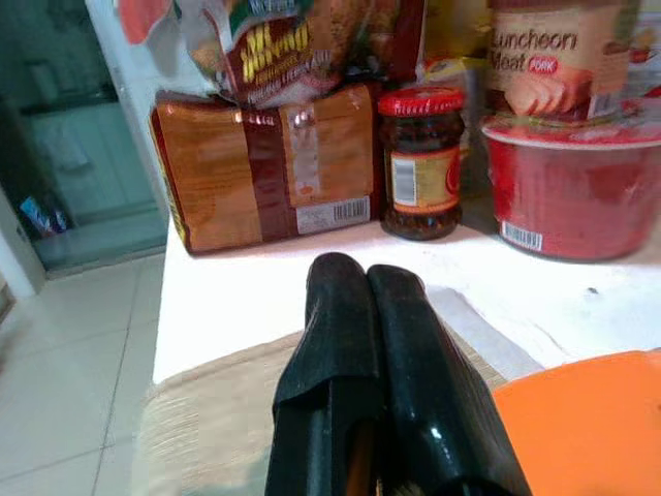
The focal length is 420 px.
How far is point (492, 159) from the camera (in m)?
0.292
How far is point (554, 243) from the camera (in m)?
0.281
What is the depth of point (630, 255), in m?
0.282
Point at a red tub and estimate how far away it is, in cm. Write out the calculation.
Location: (576, 191)
Endpoints: (571, 129), (580, 259)
Size in pixels = sqrt((580 - 571)^2 + (259 - 129)^2) = 130 px
Actual size ≈ 8.6 cm
Distance = focal length * actual size / size in pixels = 420 * 8.6 / 130 = 27.8 cm
